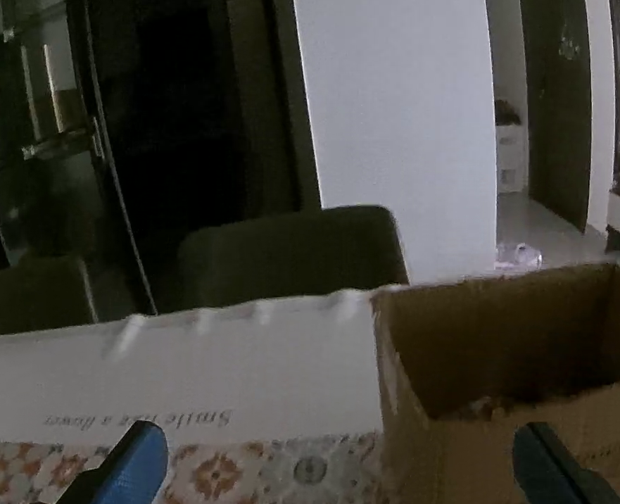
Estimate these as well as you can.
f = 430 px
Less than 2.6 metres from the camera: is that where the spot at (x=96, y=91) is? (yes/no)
yes
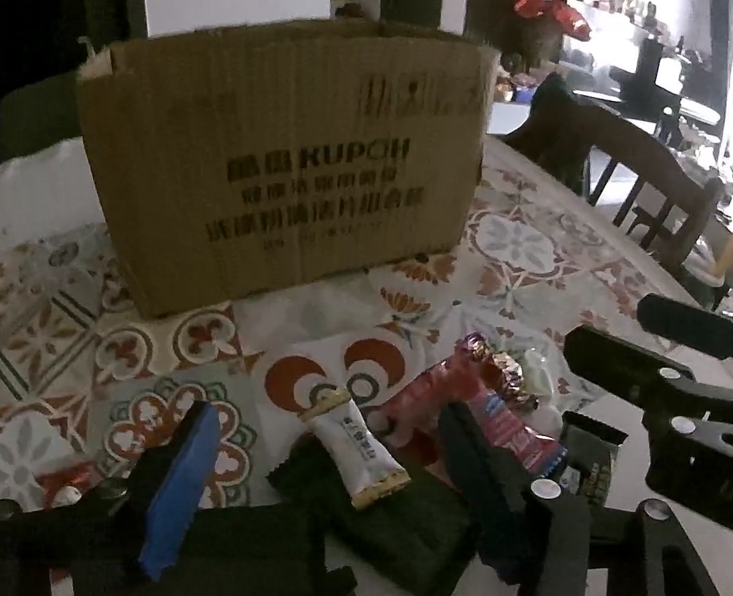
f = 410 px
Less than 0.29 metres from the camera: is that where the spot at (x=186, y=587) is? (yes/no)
yes
